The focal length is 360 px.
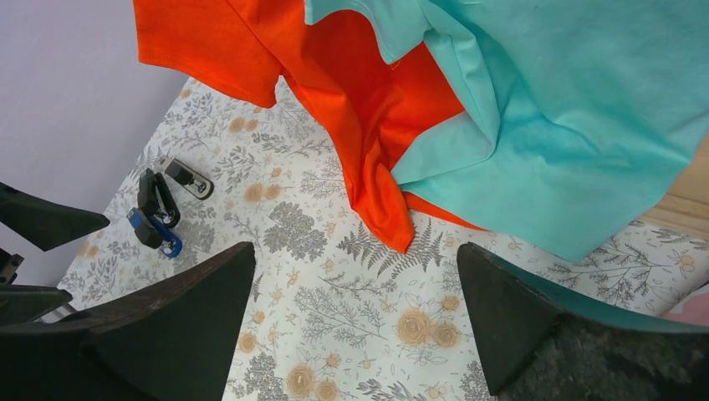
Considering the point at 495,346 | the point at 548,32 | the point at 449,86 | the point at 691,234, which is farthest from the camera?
the point at 449,86

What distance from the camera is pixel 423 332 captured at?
45.5 centimetres

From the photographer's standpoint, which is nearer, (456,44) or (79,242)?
(456,44)

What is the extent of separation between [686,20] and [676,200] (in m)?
0.187

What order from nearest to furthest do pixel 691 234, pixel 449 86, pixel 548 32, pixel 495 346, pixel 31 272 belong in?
pixel 495 346
pixel 548 32
pixel 691 234
pixel 449 86
pixel 31 272

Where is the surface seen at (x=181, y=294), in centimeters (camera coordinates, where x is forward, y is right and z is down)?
(8.8, -4.3, 2.2)

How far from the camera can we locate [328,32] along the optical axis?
0.386m

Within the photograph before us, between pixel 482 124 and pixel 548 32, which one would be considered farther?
pixel 482 124

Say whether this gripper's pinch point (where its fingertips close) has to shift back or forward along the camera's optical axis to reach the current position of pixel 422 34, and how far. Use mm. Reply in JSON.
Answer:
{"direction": "forward", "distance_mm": 187}

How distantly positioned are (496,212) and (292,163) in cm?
35.9

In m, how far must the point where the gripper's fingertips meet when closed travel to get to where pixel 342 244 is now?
0.400

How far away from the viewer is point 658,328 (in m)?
0.062

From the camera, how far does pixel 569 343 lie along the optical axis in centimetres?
7.1

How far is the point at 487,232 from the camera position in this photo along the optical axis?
0.475 m

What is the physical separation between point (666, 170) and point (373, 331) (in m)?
0.383

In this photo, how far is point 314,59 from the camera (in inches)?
14.94

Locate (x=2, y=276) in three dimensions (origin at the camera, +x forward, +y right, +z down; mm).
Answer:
(318, -315, 63)

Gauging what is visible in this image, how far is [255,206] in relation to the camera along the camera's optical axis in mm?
638

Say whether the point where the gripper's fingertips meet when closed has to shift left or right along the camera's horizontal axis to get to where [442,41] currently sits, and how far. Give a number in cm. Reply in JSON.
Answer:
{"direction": "right", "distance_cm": 8.5}

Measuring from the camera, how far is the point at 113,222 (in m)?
0.767

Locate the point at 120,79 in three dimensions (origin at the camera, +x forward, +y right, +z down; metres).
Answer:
(0.803, -0.532, -0.281)

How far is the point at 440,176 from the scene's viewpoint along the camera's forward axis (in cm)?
50.0

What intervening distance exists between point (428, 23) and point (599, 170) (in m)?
0.251

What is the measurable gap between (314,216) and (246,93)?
0.246 meters

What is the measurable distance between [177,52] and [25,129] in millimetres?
565

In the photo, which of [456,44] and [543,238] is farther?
[543,238]

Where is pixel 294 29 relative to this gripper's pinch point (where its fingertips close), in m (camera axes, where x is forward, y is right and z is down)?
(0.199, -0.060, -0.188)
